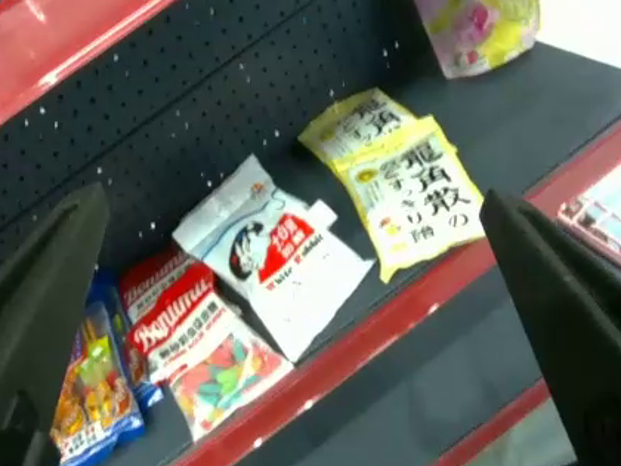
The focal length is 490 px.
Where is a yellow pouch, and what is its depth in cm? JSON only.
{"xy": [401, 179], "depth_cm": 56.7}
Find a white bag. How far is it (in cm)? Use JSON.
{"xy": [278, 252], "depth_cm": 55.7}
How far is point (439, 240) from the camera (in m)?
0.502
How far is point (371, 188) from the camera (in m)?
0.577
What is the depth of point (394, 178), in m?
0.573
